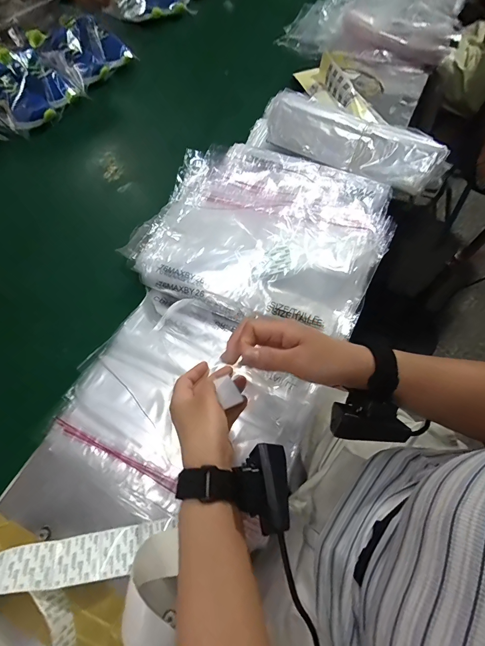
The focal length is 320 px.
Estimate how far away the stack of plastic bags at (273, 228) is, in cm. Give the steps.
Edges: (137, 228), (365, 295)
Real span ≈ 35.5 cm
Span in the image = √((365 - 137)² + (295 - 228)²) = 238 px
Depth = focal length · real span / span in the image = 320 · 35.5 / 238 = 47.7 cm
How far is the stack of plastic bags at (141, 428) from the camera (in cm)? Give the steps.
Edges: (117, 329), (290, 464)
Real span ≈ 26.3 cm
Span in the image = √((290 - 117)² + (464 - 329)²) = 219 px
Depth = focal length · real span / span in the image = 320 · 26.3 / 219 = 38.4 cm
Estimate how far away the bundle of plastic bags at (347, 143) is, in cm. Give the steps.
Edges: (263, 113), (447, 170)
Real span ≈ 31.8 cm
Span in the image = √((447 - 263)² + (170 - 113)²) = 193 px
Depth = focal length · real span / span in the image = 320 · 31.8 / 193 = 52.7 cm
